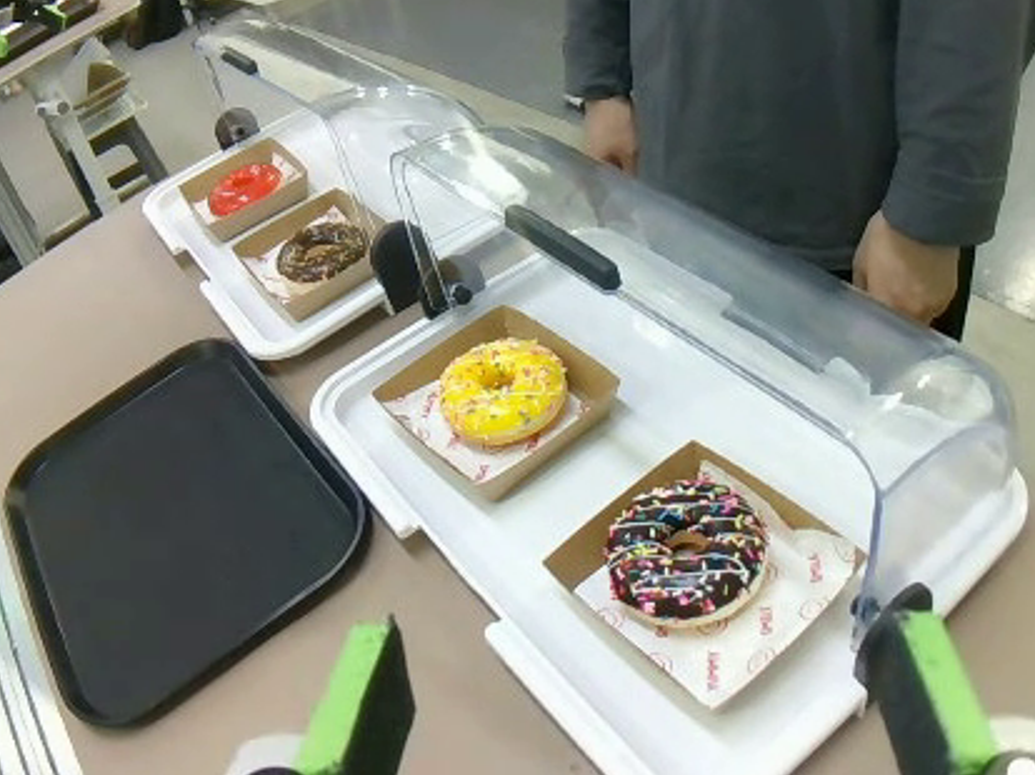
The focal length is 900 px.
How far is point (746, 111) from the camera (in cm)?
69.9
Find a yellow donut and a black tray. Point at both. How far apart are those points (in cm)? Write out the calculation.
Yellow donut: at (501, 388), depth ≈ 64.1 cm
Black tray: at (178, 516), depth ≈ 64.0 cm
Difference across the image ≈ 27.7 cm
Depth difference = 64.1 − 64.0 = 0.1 cm
Total distance = √(difference across the image² + depth difference²) = √(27.7² + 0.1²) = 27.7 cm
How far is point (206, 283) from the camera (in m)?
0.82
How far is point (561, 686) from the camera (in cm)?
46.4
